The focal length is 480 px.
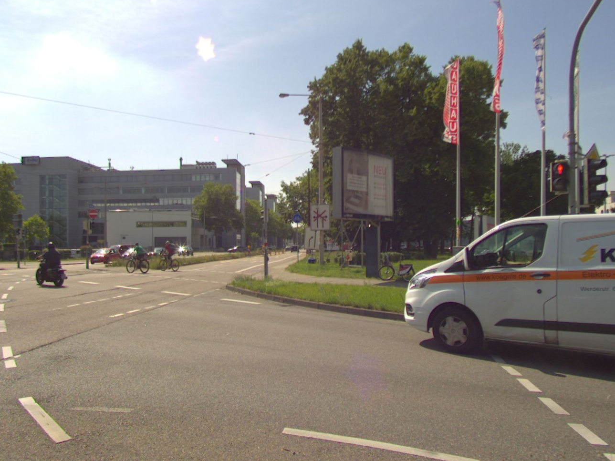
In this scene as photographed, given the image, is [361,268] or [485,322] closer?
[485,322]

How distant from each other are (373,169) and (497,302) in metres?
14.7

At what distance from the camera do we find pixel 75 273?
639 inches

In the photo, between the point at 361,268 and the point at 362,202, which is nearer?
the point at 362,202

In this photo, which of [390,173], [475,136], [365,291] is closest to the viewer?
[365,291]

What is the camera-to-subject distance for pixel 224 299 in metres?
13.6

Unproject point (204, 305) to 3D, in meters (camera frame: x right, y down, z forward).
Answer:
(-2.65, 1.87, 12.04)

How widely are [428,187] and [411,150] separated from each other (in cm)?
364

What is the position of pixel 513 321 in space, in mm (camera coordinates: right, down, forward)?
(2749, 1201, 6707)

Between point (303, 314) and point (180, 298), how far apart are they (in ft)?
15.5

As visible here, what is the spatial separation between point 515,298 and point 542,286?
0.36 metres

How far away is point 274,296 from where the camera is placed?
13.7 meters

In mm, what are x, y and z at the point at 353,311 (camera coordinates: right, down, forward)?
(1046, 1816, 11154)

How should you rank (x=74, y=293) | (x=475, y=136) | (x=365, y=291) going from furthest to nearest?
1. (x=475, y=136)
2. (x=74, y=293)
3. (x=365, y=291)

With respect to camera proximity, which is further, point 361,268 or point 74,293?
point 361,268

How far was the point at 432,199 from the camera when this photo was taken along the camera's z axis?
46.7 metres

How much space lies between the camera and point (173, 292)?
49.6ft

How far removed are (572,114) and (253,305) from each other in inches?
309

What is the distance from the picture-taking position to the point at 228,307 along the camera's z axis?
37.3 feet

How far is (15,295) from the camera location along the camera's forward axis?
43.8 ft

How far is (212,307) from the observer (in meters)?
11.4

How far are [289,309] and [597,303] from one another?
22.4ft

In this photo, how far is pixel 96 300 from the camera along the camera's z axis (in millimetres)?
12550
